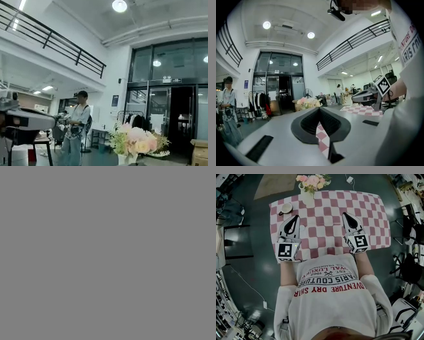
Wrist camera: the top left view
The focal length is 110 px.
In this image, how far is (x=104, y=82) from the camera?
4.556 meters

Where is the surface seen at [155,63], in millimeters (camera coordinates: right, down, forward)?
(1828, -799, 3768)

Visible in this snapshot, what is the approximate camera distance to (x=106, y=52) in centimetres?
517.1

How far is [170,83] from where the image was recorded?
9.877 ft

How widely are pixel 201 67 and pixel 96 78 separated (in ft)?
12.244

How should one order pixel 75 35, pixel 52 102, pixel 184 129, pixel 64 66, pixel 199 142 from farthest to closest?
pixel 52 102 → pixel 75 35 → pixel 64 66 → pixel 184 129 → pixel 199 142

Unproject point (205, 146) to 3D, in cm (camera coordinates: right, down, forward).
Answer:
(219.2, 132.4, 138.3)

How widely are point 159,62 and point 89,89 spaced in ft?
9.667

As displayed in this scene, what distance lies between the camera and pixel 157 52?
3.910 meters

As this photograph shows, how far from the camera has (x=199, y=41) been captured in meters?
2.901

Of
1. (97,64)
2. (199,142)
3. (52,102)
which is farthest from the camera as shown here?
(52,102)

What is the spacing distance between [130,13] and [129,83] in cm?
265.3

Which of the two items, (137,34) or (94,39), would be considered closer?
(137,34)

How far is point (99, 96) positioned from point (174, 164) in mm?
3634

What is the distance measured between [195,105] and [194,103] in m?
0.096

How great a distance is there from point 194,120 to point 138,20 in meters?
4.214

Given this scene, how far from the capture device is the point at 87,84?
4072mm

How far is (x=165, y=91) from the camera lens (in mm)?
3099

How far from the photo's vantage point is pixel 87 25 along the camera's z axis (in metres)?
4.298

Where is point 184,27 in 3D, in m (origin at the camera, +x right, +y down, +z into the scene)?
(2.636, -2.196, 3.100)

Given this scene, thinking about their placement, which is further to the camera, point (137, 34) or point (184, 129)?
point (137, 34)

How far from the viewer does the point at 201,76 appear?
2.448 metres

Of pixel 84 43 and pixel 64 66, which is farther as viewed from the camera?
pixel 84 43
